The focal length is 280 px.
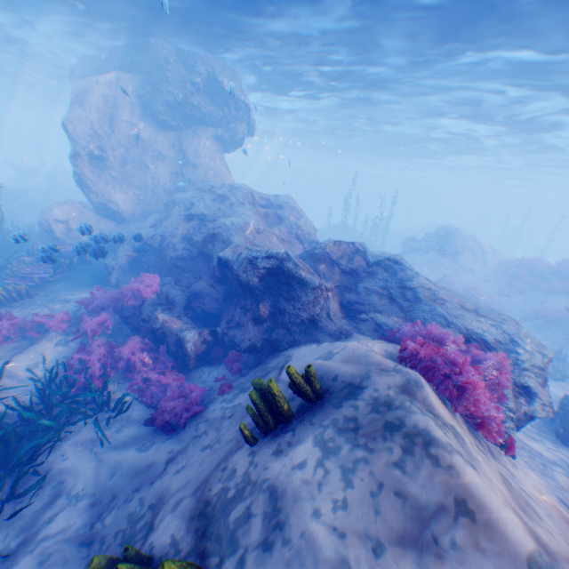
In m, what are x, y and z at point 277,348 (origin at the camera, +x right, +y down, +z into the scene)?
(-0.18, 1.70, 7.60)

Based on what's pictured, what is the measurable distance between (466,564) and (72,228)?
18.8m

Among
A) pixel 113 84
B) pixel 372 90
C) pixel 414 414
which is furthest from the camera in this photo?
pixel 372 90

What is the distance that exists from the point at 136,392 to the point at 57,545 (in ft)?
10.6

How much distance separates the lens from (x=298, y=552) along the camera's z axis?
2520 mm

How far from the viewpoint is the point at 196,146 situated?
59.3ft

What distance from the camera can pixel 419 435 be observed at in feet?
9.62

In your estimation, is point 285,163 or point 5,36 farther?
point 285,163

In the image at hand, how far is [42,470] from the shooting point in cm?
534

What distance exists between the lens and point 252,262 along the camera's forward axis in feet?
26.5

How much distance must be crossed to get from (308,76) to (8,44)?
21804 millimetres

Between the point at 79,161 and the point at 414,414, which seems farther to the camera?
the point at 79,161

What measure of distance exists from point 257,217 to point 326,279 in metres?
5.80

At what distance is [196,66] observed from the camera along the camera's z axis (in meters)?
16.6

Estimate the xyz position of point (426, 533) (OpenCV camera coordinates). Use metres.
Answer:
(1.20, 2.11, 2.41)

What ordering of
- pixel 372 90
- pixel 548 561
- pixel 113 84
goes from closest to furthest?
pixel 548 561
pixel 113 84
pixel 372 90

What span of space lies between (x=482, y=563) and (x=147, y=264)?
12.9 m

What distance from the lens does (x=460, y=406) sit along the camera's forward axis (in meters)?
3.84

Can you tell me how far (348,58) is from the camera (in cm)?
1520

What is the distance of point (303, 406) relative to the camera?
4.06 metres

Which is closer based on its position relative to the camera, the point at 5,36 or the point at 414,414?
the point at 414,414

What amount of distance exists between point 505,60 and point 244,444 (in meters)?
19.1

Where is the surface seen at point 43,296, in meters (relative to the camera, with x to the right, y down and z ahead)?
(-8.97, 0.45, 10.57)
